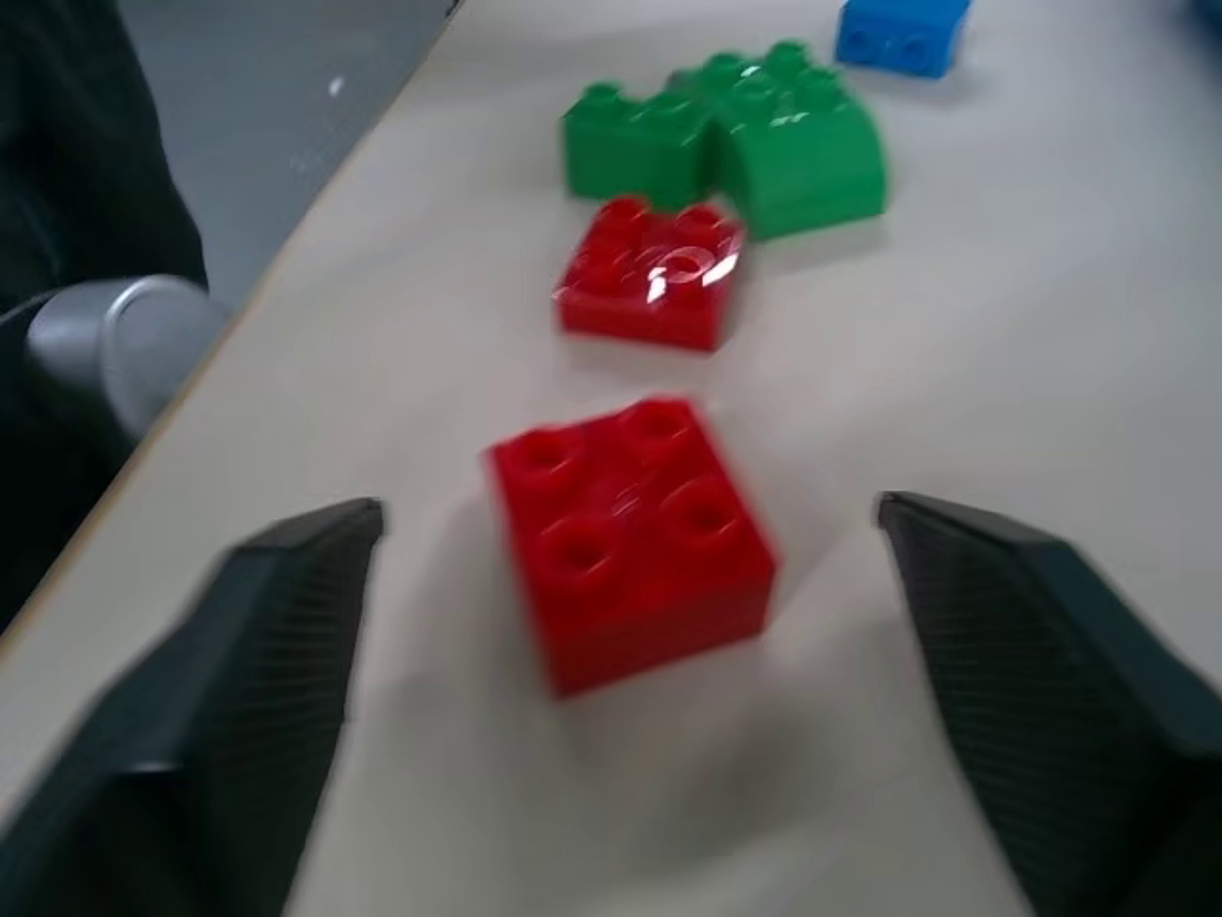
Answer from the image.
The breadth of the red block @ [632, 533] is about 30 mm.
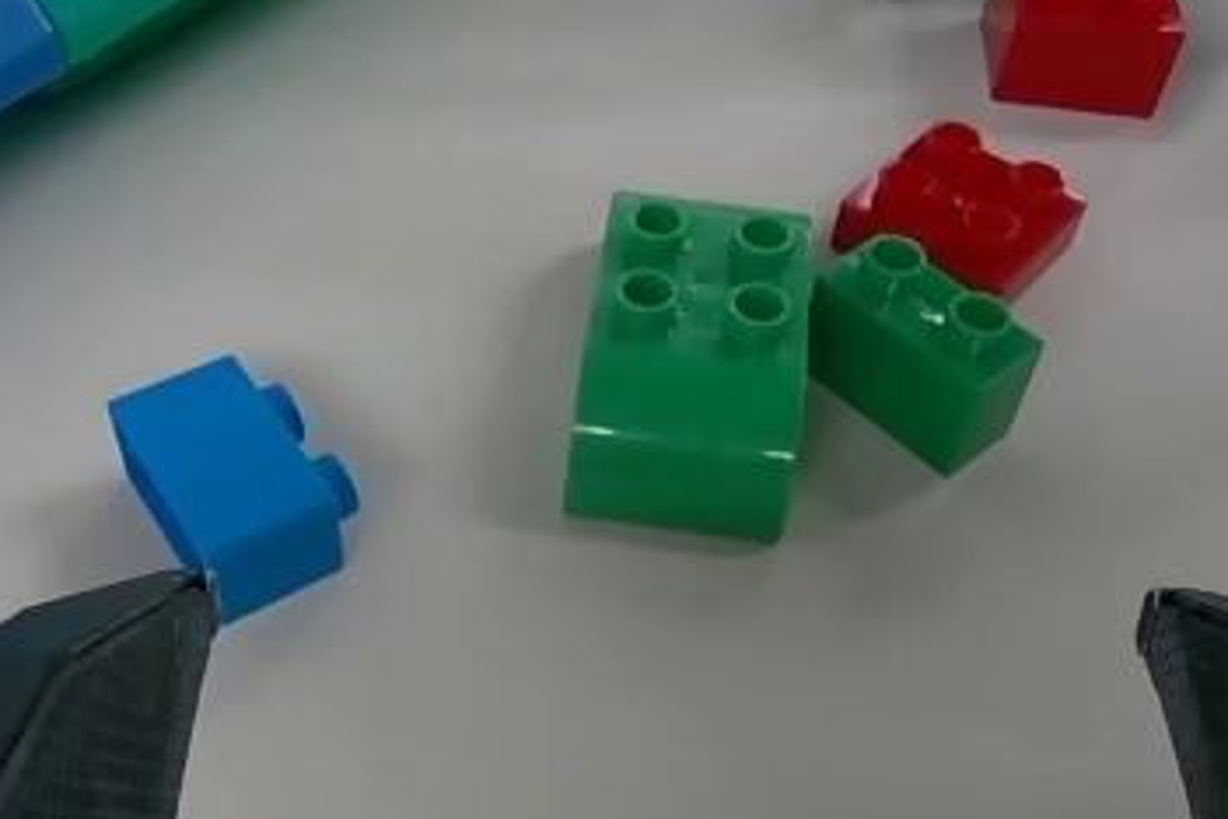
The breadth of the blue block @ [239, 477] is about 22 mm.
